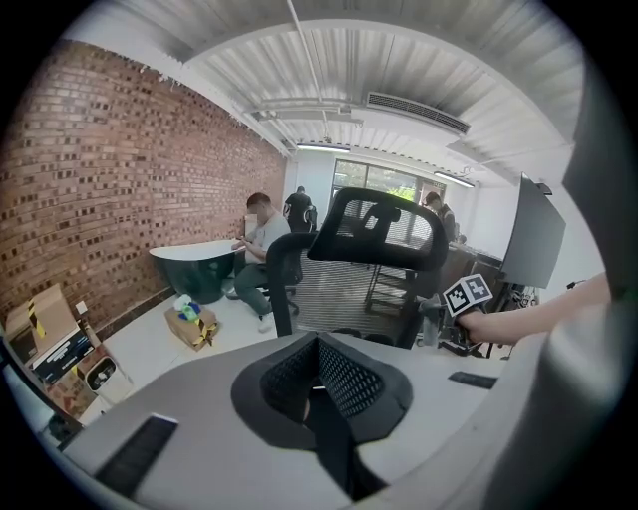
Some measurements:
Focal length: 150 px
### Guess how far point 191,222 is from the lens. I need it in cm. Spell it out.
One hundred forty-seven centimetres

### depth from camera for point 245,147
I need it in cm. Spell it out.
Two hundred four centimetres

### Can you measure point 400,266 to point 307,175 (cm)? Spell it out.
Three hundred eighty-four centimetres

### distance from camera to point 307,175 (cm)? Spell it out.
Three hundred fifty-seven centimetres

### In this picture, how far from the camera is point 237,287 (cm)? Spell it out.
One hundred twenty-three centimetres

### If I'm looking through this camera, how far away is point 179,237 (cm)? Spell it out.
One hundred thirty-three centimetres

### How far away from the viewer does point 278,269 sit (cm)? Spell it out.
Thirty-one centimetres

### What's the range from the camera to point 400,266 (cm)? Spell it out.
Thirty-one centimetres

